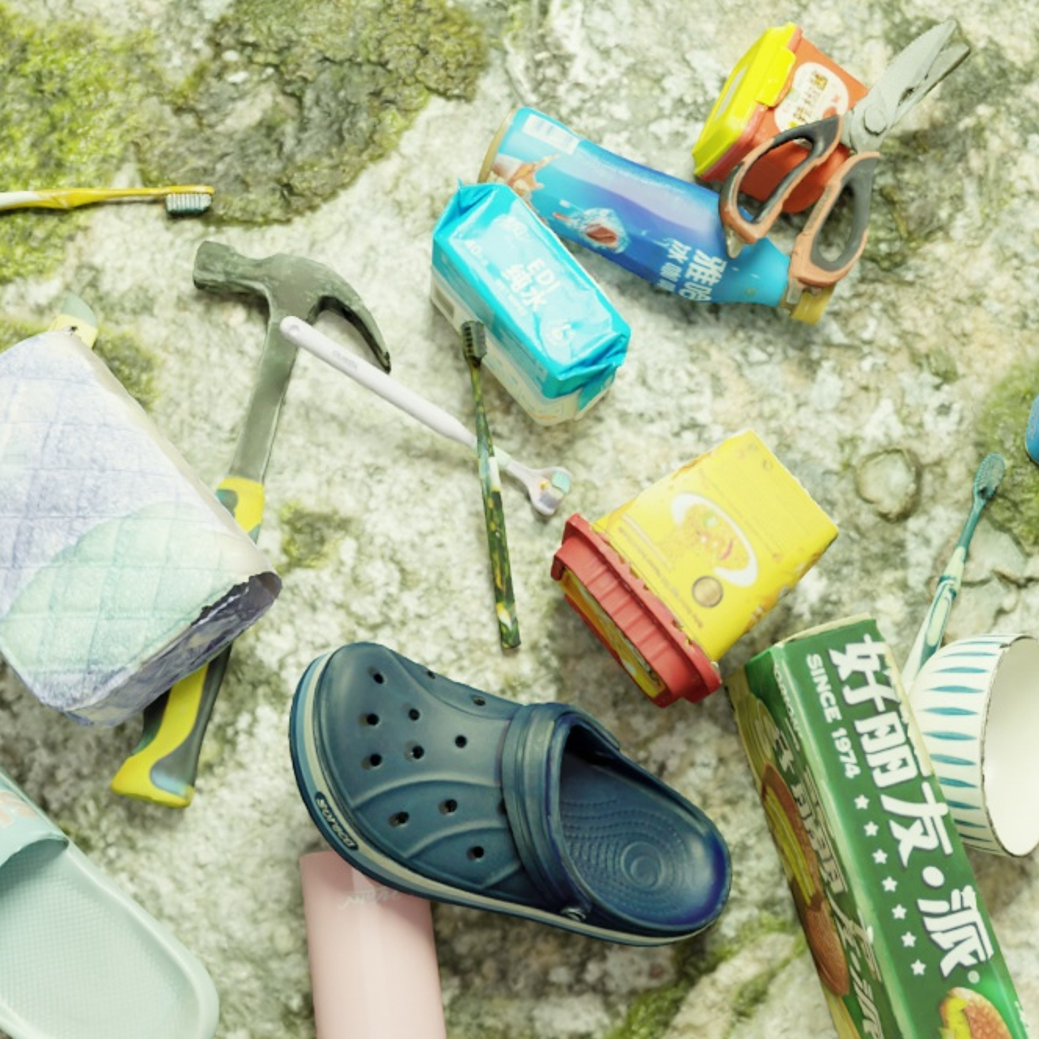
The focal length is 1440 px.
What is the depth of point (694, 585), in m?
0.712
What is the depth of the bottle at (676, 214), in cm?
85.7
